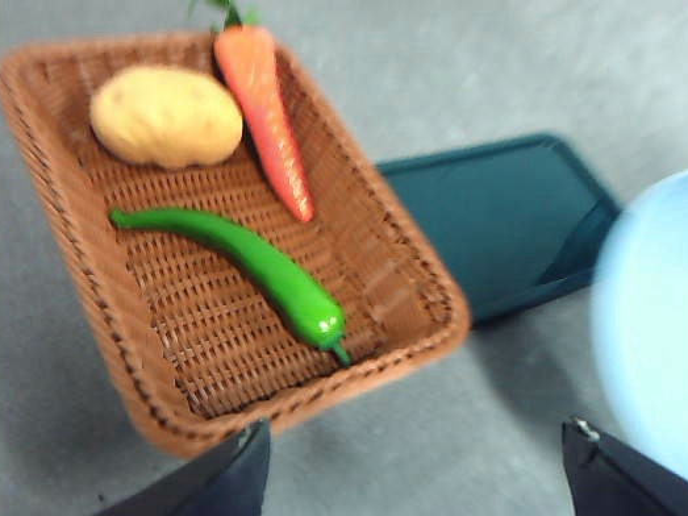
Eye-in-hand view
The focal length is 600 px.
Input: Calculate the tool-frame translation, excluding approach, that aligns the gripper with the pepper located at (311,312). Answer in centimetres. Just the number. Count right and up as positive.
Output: (-6, -5)
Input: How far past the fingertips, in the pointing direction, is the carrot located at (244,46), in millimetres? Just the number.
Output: 325
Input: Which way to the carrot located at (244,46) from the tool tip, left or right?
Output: left
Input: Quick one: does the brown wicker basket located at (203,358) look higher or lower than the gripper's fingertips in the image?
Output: higher
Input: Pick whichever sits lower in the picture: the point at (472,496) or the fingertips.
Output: the point at (472,496)
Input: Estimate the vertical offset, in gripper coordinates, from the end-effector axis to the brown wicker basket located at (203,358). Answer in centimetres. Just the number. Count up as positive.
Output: -7
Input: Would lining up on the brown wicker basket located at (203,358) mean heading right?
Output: no
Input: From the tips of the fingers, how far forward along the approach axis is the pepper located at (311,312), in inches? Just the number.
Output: 8
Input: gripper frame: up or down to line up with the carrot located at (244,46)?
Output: up
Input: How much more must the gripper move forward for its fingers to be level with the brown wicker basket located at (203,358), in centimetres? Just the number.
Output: 20
